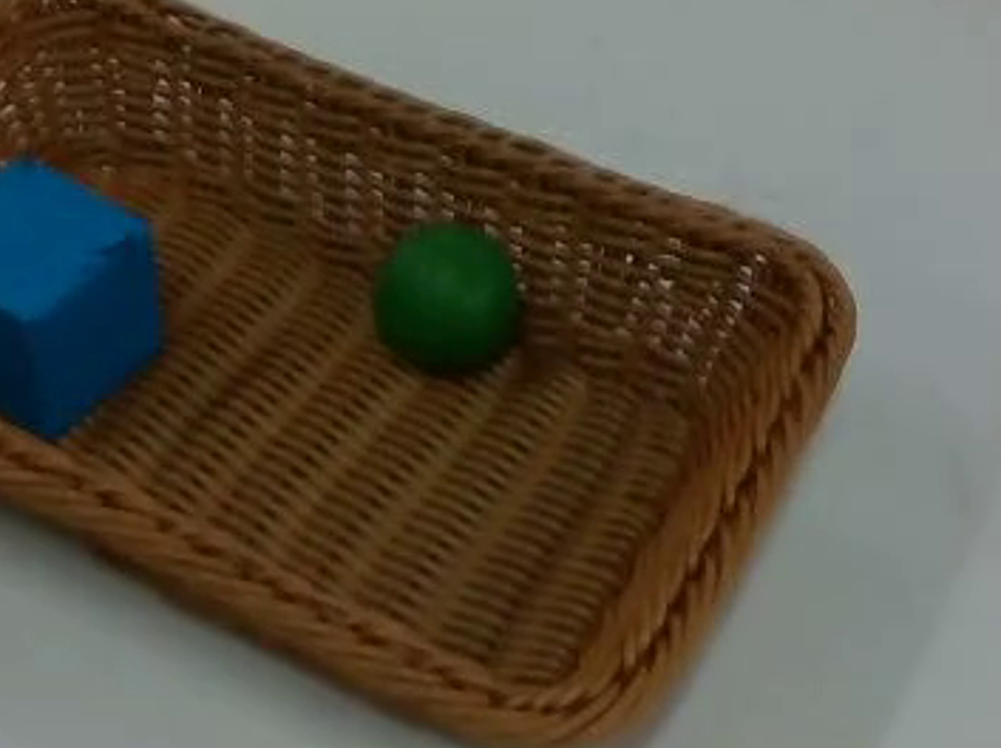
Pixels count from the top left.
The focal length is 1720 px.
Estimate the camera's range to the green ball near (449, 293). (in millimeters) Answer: 506 millimeters
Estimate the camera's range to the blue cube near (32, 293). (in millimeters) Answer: 467 millimeters
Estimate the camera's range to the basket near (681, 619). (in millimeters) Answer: 404 millimeters
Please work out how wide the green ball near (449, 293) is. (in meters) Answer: 0.044 meters
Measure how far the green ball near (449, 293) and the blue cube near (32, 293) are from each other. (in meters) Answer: 0.120 meters
